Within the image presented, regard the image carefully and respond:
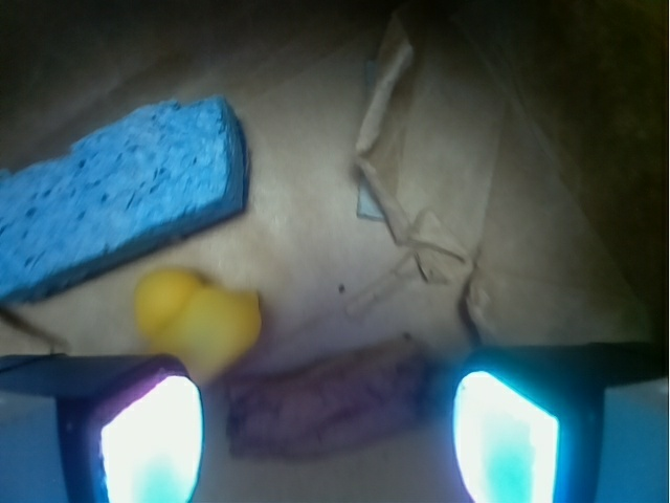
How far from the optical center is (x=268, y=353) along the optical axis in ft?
0.342

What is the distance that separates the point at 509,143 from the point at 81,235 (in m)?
0.130

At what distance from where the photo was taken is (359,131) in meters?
0.104

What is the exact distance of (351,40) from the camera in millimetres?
107

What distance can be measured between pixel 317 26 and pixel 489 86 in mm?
57

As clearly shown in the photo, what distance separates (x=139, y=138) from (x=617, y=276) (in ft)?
0.500

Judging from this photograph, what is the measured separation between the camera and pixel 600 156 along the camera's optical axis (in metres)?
0.099

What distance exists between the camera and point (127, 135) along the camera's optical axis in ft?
0.298

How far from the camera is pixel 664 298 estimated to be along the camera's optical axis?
10.2cm

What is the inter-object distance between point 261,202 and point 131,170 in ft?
0.120

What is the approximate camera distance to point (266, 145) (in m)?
0.105

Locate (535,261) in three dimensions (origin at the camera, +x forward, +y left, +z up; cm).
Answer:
(10.6, -6.9, -0.2)

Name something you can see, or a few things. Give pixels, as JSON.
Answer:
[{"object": "yellow duck", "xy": [198, 320]}]

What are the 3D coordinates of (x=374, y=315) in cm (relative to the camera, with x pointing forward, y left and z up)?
(10.5, -1.7, -1.8)

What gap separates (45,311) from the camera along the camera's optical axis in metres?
0.102
